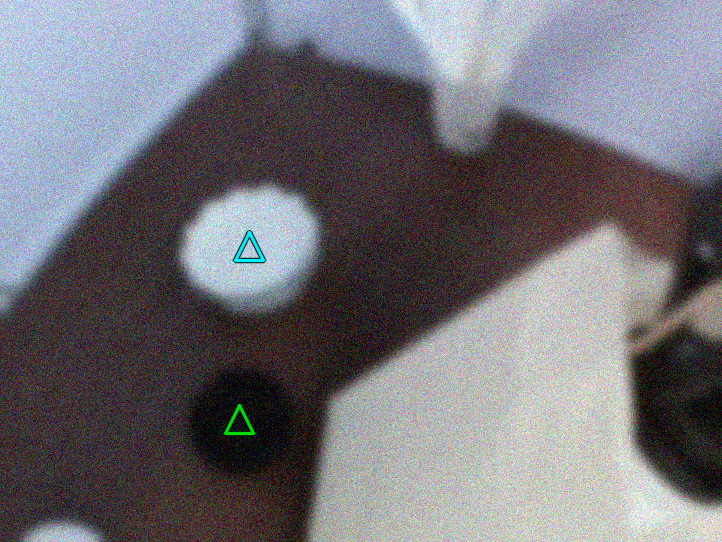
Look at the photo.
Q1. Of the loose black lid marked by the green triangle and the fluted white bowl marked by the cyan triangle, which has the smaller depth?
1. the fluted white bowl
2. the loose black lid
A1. 2

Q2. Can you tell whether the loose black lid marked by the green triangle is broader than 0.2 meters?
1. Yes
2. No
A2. 2

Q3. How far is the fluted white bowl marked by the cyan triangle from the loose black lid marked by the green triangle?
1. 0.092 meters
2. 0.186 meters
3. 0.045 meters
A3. 2

